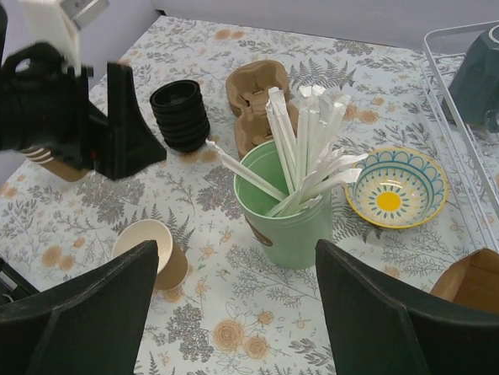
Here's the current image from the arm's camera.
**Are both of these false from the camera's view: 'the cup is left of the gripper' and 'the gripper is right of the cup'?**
yes

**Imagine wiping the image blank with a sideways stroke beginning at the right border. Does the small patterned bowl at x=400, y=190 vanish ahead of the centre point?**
yes

